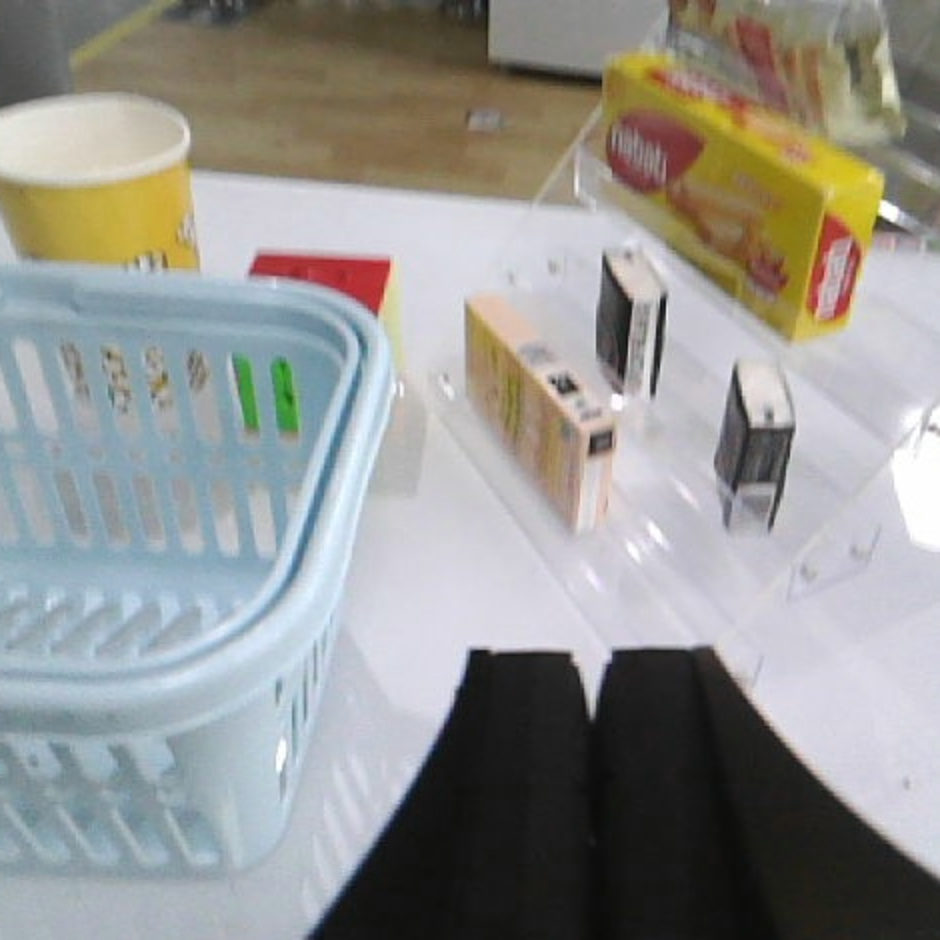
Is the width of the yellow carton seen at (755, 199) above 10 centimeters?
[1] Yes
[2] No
[2] No
